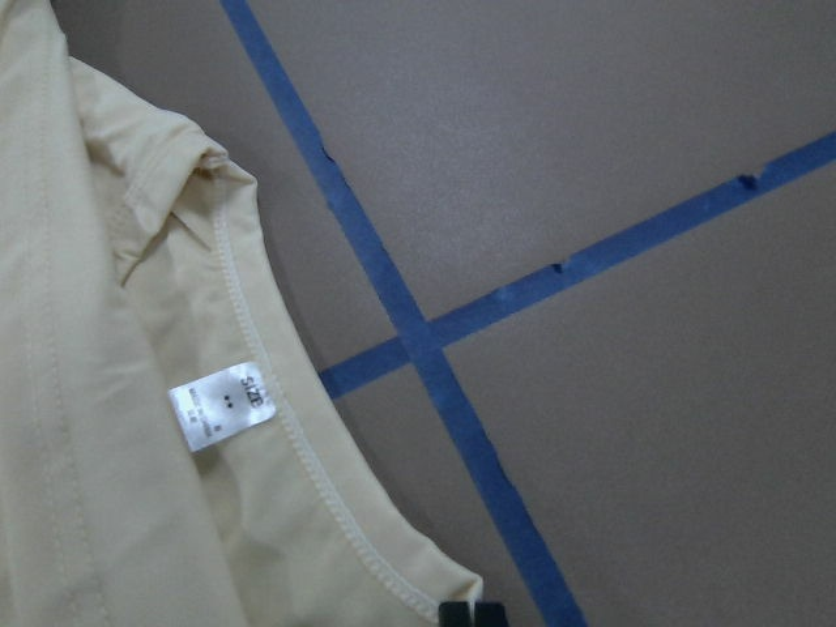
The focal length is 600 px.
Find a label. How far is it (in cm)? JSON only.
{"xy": [227, 401], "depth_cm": 18.2}
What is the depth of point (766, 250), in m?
0.198
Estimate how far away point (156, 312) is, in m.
0.201
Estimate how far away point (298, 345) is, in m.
0.189
